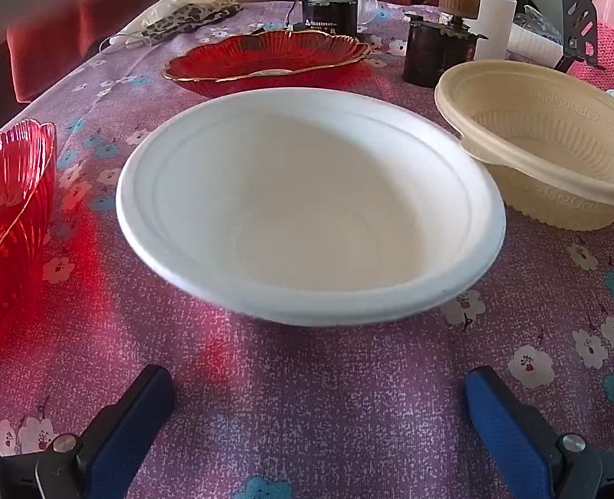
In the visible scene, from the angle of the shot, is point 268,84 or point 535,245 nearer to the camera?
point 535,245

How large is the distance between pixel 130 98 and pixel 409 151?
0.248 meters

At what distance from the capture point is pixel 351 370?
0.104m

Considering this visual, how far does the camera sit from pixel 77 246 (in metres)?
0.143

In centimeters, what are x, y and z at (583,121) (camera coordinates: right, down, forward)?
(17.5, -8.6, 15.7)

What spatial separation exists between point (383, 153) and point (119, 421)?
0.134 m

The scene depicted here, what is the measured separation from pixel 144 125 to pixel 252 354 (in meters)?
0.190

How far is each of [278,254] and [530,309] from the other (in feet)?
0.335

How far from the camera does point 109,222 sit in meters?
0.153

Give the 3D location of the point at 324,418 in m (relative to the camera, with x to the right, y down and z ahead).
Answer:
(0.005, 0.050, 0.094)

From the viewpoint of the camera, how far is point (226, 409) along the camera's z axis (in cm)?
9.5

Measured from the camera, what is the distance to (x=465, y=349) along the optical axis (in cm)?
10.7

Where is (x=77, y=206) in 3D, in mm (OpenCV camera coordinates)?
(-130, -26, 163)

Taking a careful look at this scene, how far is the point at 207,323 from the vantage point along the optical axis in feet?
0.381

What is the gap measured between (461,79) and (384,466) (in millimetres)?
192

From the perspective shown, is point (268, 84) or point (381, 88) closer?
point (268, 84)

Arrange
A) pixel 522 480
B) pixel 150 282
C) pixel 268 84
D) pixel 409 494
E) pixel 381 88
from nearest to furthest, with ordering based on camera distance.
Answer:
pixel 522 480 < pixel 409 494 < pixel 150 282 < pixel 268 84 < pixel 381 88

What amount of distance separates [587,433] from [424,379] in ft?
0.230

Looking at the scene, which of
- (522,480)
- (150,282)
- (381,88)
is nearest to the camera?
(522,480)

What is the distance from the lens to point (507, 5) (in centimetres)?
25.0

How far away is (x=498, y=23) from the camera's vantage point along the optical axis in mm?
267

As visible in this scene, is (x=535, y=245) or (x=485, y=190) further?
(x=535, y=245)

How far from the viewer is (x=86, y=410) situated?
3.66 inches
